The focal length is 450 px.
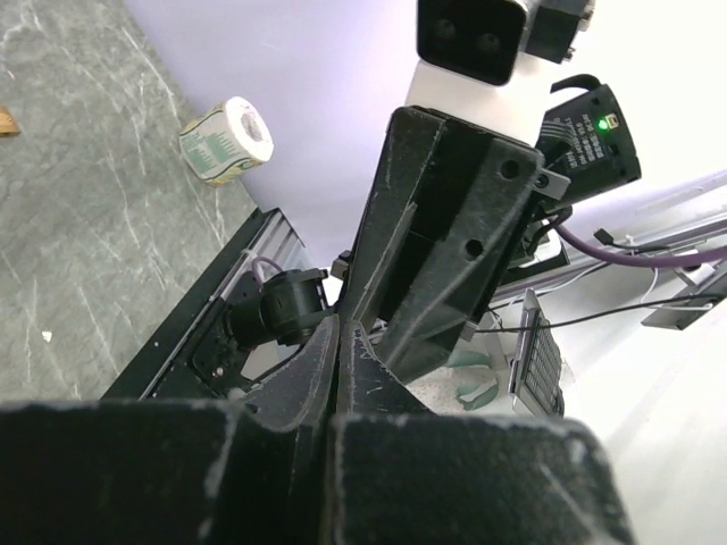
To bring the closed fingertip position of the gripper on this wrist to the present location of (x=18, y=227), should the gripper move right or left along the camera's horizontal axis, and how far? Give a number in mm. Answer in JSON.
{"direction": "left", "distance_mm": 298}

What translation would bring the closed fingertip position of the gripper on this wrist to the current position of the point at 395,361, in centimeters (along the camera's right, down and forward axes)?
(1.9, 1.5, 1.7)

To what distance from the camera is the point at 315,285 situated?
0.536 metres

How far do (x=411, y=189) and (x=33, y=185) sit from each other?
1.342ft

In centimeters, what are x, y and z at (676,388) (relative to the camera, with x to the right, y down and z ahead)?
(75.5, 27.3, 105.7)

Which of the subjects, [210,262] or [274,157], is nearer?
[210,262]

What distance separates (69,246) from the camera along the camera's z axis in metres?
0.428

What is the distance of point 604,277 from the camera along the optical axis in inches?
34.59

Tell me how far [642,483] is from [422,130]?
1508 millimetres

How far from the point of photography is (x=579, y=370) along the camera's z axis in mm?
1061

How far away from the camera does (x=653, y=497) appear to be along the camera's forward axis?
1.311 meters

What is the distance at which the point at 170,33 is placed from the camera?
675 mm

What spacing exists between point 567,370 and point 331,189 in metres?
0.722

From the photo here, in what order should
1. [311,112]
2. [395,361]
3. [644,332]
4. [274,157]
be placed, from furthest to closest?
[644,332] → [274,157] → [311,112] → [395,361]

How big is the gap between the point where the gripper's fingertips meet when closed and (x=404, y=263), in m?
0.056

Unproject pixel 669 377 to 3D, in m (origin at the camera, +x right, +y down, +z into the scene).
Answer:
(0.727, 0.241, 1.039)

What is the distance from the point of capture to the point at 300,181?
0.785 meters

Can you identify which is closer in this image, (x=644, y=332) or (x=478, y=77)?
(x=478, y=77)

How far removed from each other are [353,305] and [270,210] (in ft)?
2.236

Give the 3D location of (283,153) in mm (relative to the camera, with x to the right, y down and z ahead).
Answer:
(-134, -208, 760)

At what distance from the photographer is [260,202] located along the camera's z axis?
2.633ft

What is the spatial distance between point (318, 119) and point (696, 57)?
22.03 inches

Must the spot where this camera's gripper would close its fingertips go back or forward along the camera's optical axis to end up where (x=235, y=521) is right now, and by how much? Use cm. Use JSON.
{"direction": "back", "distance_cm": 11.1}

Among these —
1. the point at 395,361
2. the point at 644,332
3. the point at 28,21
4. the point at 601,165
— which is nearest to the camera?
the point at 395,361

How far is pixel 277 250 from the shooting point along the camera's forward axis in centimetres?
77.6

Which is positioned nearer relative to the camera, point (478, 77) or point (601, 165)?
point (478, 77)

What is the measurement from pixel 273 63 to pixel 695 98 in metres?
0.640
